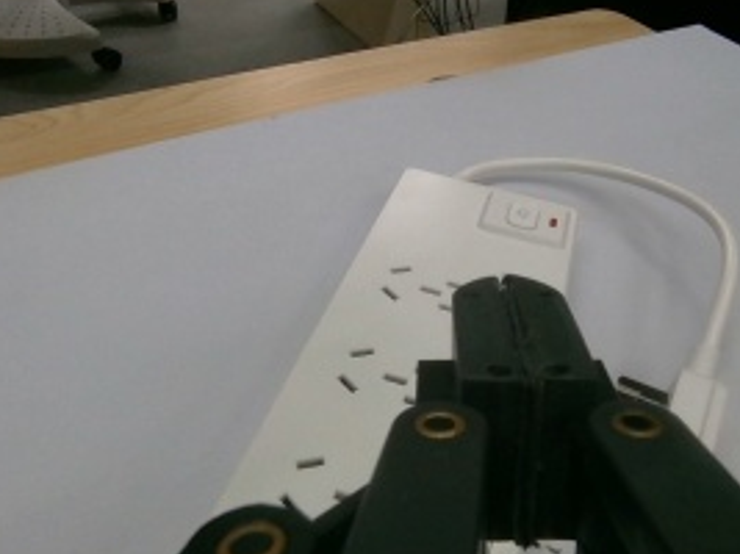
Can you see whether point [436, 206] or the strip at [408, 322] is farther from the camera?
point [436, 206]
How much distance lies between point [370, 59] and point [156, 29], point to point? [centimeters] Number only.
152.1
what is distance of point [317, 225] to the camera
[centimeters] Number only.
29.3
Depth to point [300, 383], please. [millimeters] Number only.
199
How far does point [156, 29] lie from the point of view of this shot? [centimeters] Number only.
176.1
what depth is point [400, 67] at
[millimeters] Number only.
448
